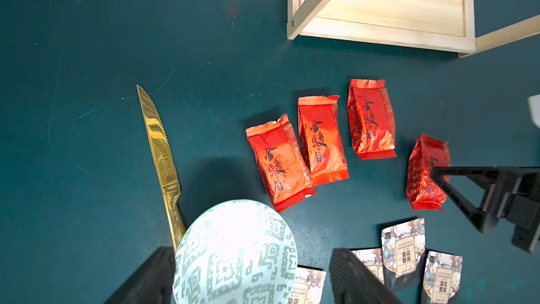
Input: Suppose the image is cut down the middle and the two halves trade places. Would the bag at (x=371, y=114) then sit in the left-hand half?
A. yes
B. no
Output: A.
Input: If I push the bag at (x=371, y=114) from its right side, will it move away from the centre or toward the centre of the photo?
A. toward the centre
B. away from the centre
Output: A.
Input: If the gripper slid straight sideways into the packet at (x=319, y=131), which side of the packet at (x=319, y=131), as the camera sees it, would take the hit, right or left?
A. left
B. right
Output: A.
